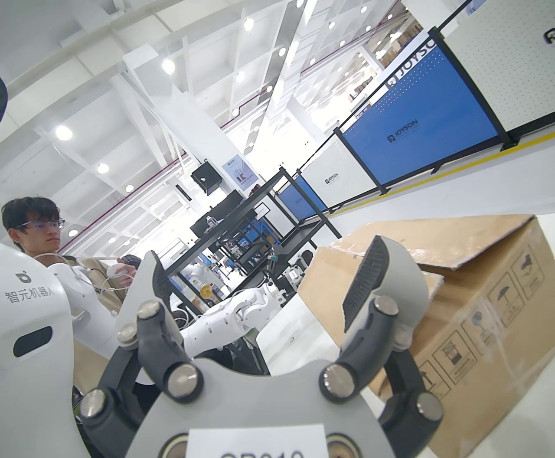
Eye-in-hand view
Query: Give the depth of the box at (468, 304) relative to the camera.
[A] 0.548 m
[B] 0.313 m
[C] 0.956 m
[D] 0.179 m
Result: D
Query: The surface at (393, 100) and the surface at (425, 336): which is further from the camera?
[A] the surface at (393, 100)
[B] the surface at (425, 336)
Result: A
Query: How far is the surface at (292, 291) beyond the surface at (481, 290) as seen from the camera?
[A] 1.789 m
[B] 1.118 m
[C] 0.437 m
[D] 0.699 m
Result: C
